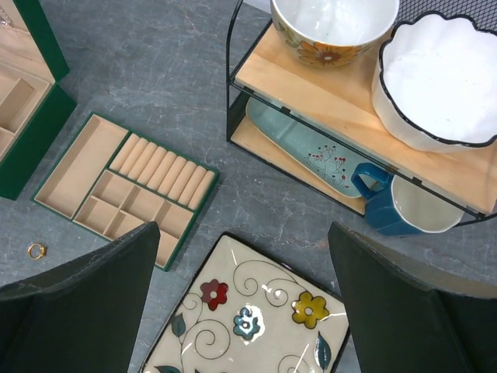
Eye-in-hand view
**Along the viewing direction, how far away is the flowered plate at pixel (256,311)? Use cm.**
40.2 cm

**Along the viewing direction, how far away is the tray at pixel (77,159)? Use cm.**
45.1 cm

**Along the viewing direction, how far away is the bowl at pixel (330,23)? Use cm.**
32.0 cm

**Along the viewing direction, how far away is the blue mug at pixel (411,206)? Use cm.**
33.1 cm

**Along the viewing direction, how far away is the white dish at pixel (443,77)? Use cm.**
31.2 cm

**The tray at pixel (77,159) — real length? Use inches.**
8.5 in

